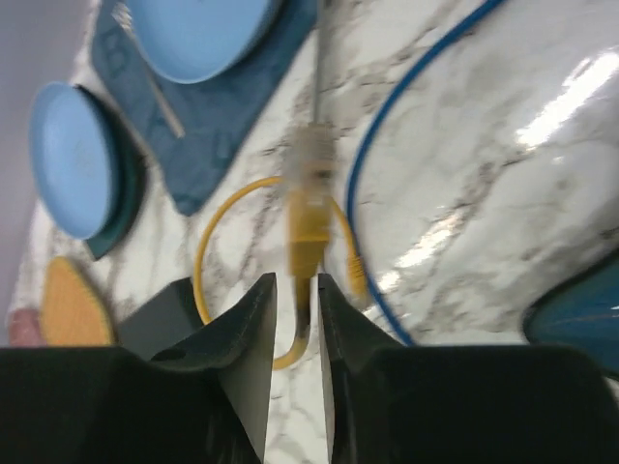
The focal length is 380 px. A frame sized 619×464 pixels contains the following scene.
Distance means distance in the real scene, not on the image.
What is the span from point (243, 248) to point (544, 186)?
260mm

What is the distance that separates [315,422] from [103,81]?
0.468m

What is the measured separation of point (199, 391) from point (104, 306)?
0.590 metres

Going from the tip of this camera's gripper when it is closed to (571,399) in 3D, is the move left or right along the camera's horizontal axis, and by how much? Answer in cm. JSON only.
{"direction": "right", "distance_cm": 2.7}

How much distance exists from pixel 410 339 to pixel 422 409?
27.0 centimetres

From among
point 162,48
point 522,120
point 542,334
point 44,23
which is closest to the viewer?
point 542,334

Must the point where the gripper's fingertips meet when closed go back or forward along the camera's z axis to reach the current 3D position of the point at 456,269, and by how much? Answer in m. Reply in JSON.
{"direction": "forward", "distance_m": 0.111}

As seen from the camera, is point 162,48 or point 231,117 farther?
point 162,48

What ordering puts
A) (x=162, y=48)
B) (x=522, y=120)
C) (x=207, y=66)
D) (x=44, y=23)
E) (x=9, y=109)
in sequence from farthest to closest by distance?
1. (x=9, y=109)
2. (x=44, y=23)
3. (x=162, y=48)
4. (x=207, y=66)
5. (x=522, y=120)

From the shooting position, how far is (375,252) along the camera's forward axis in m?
0.294

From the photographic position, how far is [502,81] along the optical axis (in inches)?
9.00

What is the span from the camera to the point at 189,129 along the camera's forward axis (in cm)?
38.5

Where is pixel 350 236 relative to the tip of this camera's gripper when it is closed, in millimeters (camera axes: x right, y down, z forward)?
(36, -18, 150)

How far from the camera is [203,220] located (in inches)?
15.92

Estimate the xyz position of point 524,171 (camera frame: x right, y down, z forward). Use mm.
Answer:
(129, -38, 228)

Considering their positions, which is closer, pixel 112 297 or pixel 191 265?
pixel 191 265

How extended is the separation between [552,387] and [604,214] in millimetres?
228

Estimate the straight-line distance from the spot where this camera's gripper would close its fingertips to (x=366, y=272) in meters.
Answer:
0.159

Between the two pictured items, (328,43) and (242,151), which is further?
(242,151)

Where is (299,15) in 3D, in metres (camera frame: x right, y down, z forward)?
(-0.010, -0.170, 0.293)

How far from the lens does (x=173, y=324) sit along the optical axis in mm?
420

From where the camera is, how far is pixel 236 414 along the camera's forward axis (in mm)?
80

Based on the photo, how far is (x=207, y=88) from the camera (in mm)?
362

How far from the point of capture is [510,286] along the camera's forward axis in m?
0.241

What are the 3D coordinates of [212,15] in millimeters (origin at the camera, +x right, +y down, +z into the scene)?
(-89, -194, 334)

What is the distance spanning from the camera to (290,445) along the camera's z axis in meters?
0.376

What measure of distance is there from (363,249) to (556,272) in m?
0.130
